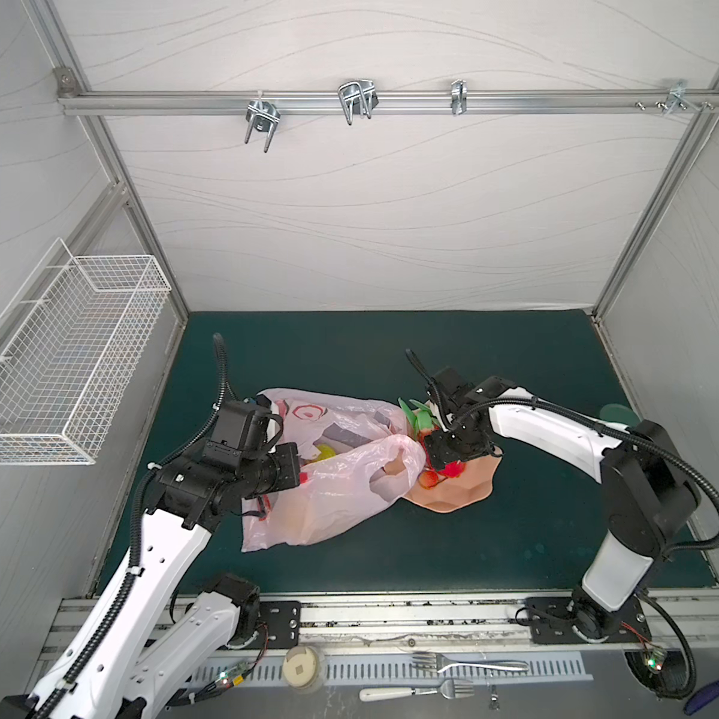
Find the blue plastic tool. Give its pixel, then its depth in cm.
(691, 705), 68.6 cm
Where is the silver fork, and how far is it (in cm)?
(441, 663), 69.9 cm
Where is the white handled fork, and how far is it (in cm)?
(452, 688), 69.9 cm
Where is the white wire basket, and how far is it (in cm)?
(75, 335), 75.9 cm
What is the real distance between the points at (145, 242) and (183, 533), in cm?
83.7
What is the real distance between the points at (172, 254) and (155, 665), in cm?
91.0
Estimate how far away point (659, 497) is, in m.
0.491
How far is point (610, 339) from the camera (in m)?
1.256
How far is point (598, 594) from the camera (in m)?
0.638
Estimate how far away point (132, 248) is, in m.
1.032
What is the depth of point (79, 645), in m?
0.399
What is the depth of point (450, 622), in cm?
76.4
